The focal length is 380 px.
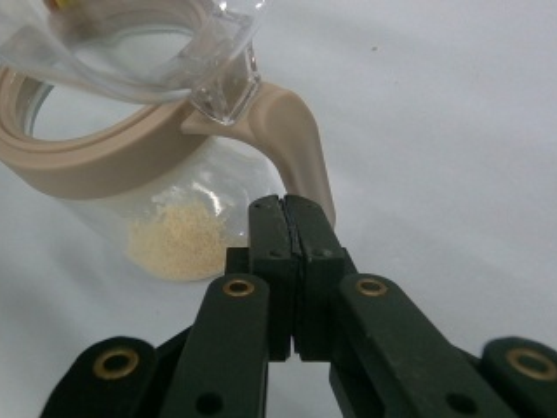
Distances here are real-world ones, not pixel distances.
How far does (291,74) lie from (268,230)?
16.5 centimetres

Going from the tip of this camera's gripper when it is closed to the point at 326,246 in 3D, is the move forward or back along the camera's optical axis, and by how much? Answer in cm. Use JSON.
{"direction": "back", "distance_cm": 3.3}

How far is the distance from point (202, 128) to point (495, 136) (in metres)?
0.152

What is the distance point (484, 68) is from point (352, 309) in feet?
0.618

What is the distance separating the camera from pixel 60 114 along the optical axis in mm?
249

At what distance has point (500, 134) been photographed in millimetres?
181

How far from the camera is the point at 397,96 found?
0.203 metres

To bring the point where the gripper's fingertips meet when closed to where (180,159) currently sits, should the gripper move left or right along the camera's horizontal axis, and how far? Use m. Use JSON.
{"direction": "left", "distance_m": 0.024}

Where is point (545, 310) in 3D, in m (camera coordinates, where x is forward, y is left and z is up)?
(0.141, -0.095, -0.036)

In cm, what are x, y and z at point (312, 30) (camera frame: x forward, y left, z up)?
(24.4, -2.1, 11.5)

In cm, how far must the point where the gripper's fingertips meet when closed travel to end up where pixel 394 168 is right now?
9.1

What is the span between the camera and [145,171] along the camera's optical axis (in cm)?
8.4

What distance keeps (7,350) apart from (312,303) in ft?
0.557

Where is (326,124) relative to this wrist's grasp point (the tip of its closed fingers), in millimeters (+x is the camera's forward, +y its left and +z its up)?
(89, -24, 51)

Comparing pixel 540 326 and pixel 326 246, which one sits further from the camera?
pixel 540 326

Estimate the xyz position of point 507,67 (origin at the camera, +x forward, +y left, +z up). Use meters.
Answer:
(0.200, -0.116, 0.072)

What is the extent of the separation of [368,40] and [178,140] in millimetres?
184

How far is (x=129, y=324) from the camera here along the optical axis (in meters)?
0.165

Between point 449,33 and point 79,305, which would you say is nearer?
point 79,305

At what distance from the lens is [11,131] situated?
0.106 m

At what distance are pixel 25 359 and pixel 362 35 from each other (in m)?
0.251

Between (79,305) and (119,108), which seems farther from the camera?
(119,108)

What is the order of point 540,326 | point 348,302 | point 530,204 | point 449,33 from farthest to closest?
1. point 449,33
2. point 530,204
3. point 540,326
4. point 348,302

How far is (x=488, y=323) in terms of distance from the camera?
0.142 meters

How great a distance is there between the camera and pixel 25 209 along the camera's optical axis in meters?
0.211

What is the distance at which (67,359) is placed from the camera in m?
0.162

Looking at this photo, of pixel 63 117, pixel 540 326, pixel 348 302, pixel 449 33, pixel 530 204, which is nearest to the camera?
pixel 348 302
